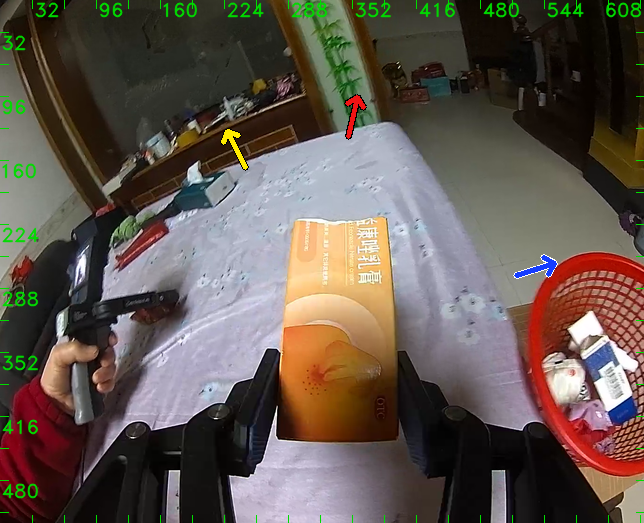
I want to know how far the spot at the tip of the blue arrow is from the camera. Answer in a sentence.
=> Along the camera's viewing axis, the spot at the tip of the blue arrow is 104.2 cm out.
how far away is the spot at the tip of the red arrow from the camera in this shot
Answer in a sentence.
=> The estimated depth of the spot at the tip of the red arrow from the camera is 113.3 cm.
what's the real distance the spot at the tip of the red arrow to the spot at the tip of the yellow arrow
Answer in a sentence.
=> The estimated distance from the spot at the tip of the yellow arrow to the spot at the tip of the red arrow is 57.9 cm.
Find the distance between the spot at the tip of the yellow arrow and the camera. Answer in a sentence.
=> The spot at the tip of the yellow arrow sits 107.6 cm from the camera.
